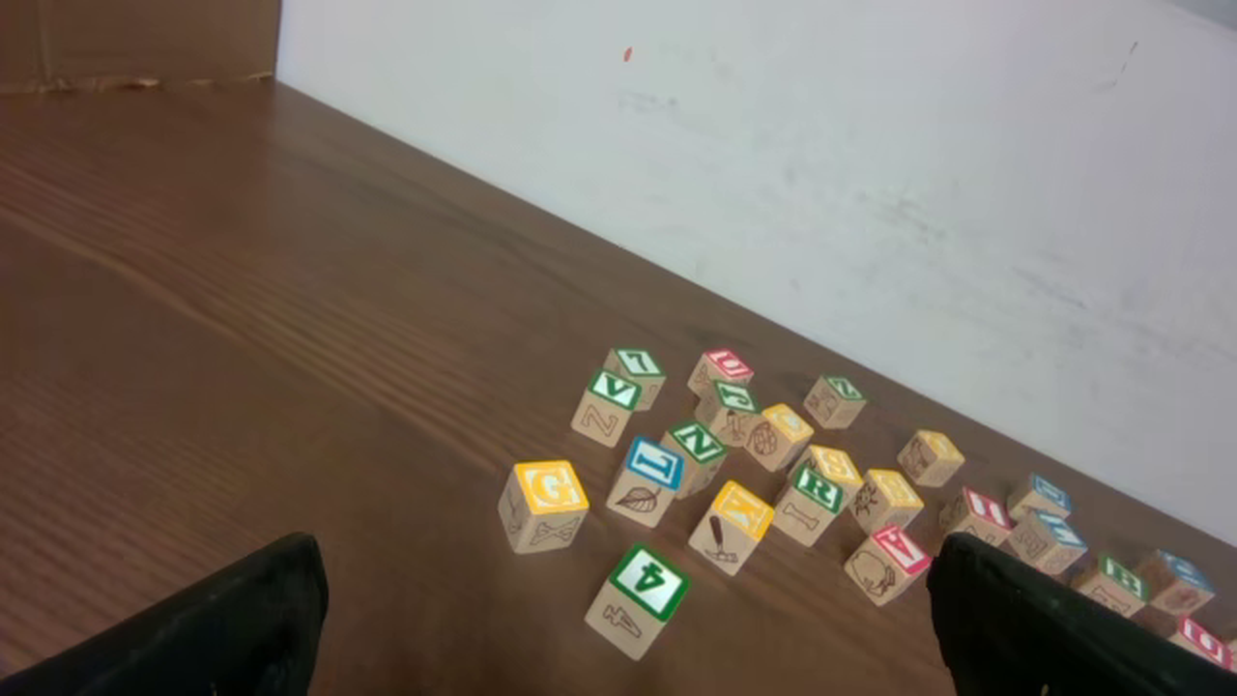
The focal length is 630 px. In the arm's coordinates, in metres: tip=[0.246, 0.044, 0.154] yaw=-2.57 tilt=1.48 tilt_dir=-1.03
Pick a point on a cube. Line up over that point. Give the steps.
Cube: pixel (646, 586)
Spot straight below the gripper: below the image
Offset right in the image ≈ 0.066 m
Offset up in the image ≈ 0.111 m
Image right, in the arm's axes = (cos(yaw), sin(yaw)) = (cos(-2.57), sin(-2.57)) = (-0.841, -0.541)
Image up, in the arm's axes = (-sin(yaw), cos(yaw)) = (0.541, -0.841)
Move = offset right × image right + offset up × image up = 0.066 × (-0.841, -0.541) + 0.111 × (0.541, -0.841) = (0.005, -0.129) m
Target = tip + move = (0.246, 0.044) + (0.005, -0.129) = (0.251, -0.085) m
Length of the move = √(0.005² + (-0.129)²) = 0.129 m
Lined up before moving (within 0.02 m)? 0.129 ≥ 0.02, so no
